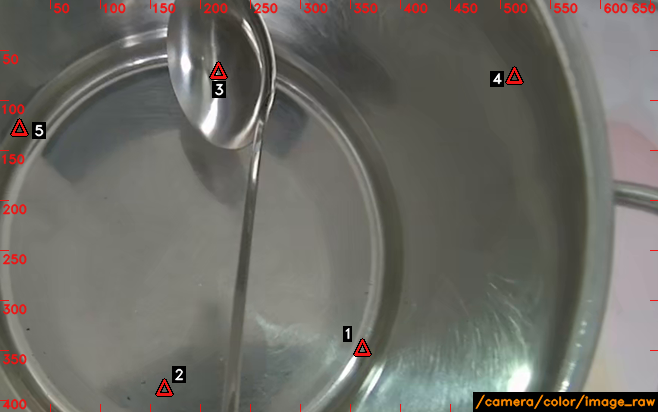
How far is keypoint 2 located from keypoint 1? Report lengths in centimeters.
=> 12.4
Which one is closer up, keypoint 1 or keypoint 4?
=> keypoint 4
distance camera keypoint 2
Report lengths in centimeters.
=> 28.8
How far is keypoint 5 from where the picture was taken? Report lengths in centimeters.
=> 28.2
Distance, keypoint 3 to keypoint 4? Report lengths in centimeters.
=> 11.8
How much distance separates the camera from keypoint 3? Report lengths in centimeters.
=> 23.6
